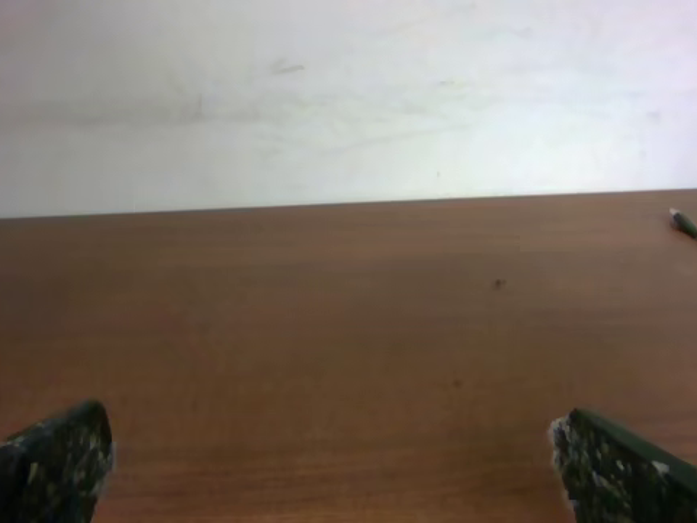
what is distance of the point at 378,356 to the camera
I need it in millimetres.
roughly 362 millimetres
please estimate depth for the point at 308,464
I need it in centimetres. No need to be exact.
roughly 28 centimetres
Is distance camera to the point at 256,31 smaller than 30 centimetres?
nope
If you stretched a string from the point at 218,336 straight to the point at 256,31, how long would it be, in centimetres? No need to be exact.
roughly 34 centimetres
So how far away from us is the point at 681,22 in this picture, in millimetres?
roughly 528 millimetres
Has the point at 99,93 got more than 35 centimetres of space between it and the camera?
yep
